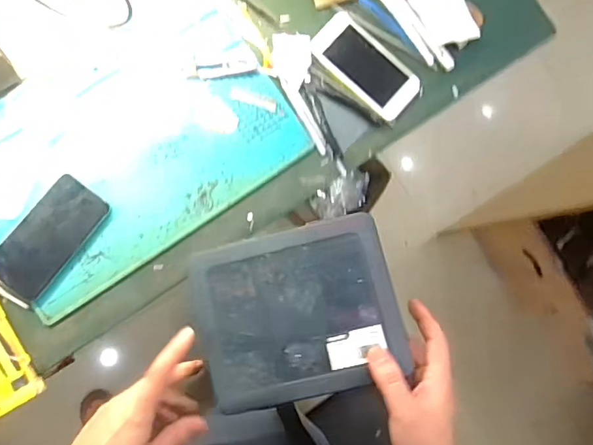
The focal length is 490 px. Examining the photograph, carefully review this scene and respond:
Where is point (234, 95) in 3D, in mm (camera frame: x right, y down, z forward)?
(-77, -153, 590)

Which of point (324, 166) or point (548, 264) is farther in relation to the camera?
point (548, 264)

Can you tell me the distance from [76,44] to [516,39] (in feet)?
1.810

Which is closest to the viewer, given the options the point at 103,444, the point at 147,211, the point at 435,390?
the point at 103,444

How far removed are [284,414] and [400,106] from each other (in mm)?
395

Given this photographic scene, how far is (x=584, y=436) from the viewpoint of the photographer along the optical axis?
4.645ft

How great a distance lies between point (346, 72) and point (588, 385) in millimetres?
1195

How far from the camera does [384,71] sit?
0.631 meters

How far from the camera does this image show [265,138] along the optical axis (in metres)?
0.592

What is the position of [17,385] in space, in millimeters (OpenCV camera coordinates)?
(-294, 172, 474)

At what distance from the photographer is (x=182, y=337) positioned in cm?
40.5

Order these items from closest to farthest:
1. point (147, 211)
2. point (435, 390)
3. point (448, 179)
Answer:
1. point (435, 390)
2. point (147, 211)
3. point (448, 179)

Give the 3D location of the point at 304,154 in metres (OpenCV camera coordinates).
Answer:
(0.006, -0.081, 0.599)

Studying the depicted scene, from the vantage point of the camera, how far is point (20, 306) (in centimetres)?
50.7

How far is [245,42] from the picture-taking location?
59.9cm

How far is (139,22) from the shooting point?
56.9 centimetres

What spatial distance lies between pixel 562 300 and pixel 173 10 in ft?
3.839

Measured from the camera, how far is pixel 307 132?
0.605 m

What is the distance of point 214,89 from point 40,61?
20.1 centimetres

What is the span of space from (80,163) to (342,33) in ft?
1.167

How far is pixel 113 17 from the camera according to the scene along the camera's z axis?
568 millimetres

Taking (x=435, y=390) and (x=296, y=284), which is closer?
(x=435, y=390)

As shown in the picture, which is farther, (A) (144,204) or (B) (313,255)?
(A) (144,204)
